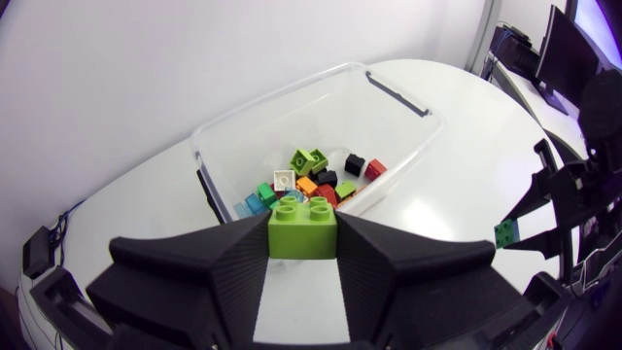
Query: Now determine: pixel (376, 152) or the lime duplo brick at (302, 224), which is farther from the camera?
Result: Pixel (376, 152)
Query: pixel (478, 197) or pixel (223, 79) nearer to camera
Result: Pixel (478, 197)
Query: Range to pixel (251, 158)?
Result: About 31.9 cm
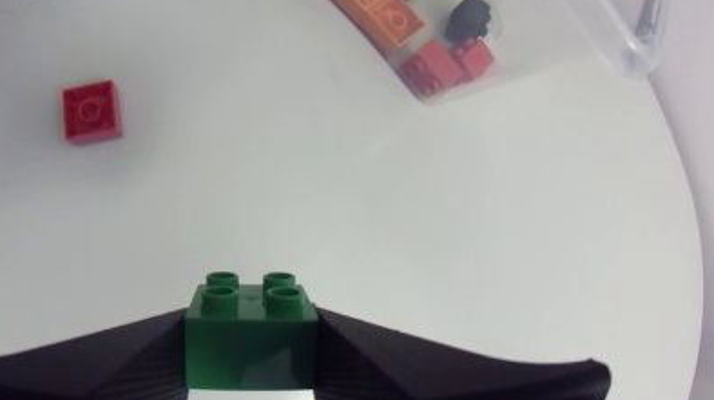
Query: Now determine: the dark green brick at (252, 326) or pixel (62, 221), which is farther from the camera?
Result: Pixel (62, 221)
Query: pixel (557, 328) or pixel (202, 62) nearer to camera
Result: Pixel (202, 62)
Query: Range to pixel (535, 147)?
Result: About 33.5 cm
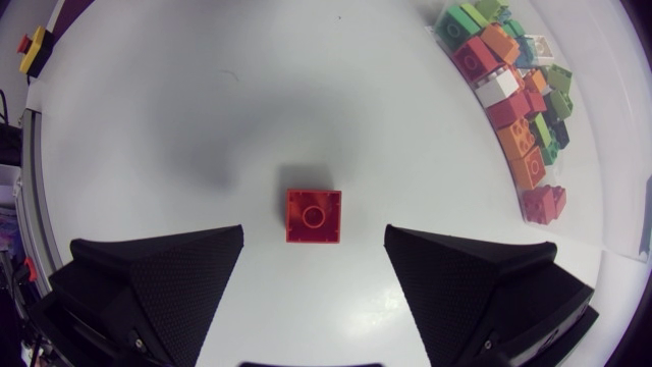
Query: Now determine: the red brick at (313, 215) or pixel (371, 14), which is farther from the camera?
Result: Pixel (371, 14)
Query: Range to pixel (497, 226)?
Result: About 16.3 cm
